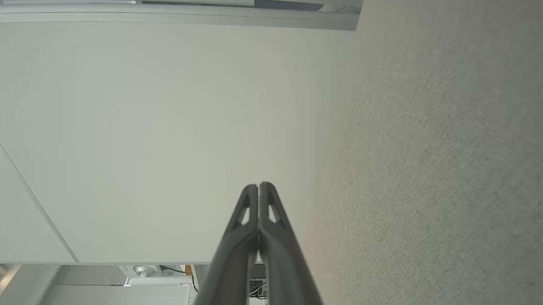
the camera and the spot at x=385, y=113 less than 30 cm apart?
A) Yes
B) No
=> A) Yes
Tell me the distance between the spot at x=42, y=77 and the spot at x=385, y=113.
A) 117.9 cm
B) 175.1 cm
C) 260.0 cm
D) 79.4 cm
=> D) 79.4 cm
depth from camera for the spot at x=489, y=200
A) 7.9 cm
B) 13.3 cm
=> B) 13.3 cm
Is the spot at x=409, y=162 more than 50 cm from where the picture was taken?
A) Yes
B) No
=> B) No
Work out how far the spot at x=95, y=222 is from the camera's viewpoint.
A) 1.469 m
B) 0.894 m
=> B) 0.894 m
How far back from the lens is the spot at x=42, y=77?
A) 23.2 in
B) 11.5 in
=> A) 23.2 in
